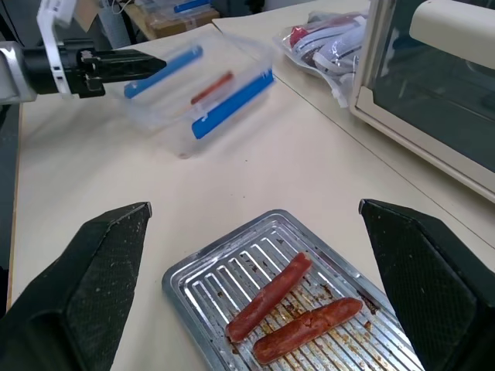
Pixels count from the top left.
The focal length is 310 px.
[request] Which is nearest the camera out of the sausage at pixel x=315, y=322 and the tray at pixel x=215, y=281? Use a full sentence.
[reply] When the sausage at pixel x=315, y=322 and the tray at pixel x=215, y=281 are compared by distance to the camera, the closer is the sausage.
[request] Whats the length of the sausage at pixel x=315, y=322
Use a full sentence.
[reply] The longest side of the sausage at pixel x=315, y=322 is approximately 7.5 cm.
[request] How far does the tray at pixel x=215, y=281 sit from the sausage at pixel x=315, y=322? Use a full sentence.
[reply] The 3D distance between the sausage at pixel x=315, y=322 and the tray at pixel x=215, y=281 comes to 7.6 cm.
